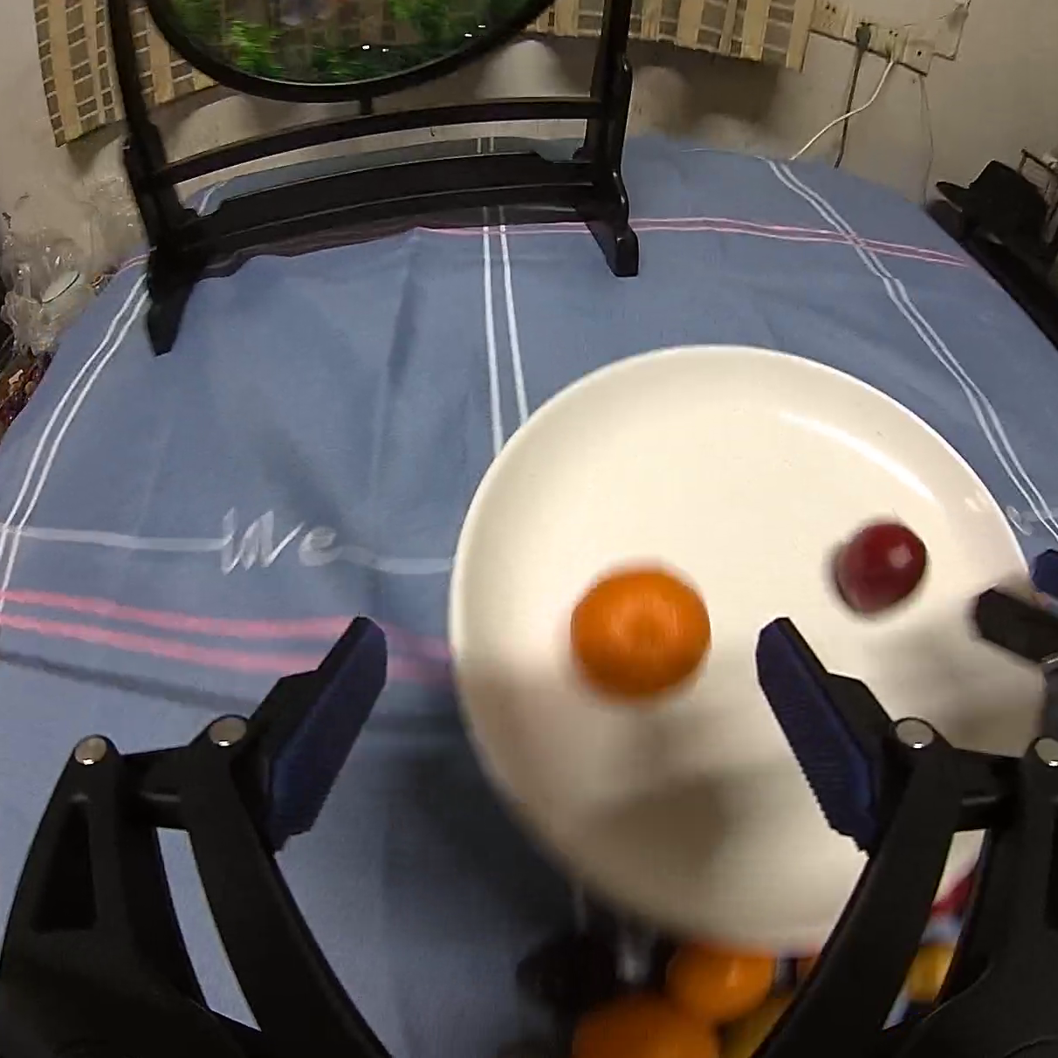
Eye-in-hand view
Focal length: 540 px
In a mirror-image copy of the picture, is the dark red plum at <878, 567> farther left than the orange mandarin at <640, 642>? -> yes
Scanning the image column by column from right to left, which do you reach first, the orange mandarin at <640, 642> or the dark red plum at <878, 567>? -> the dark red plum
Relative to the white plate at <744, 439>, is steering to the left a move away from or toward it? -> away from
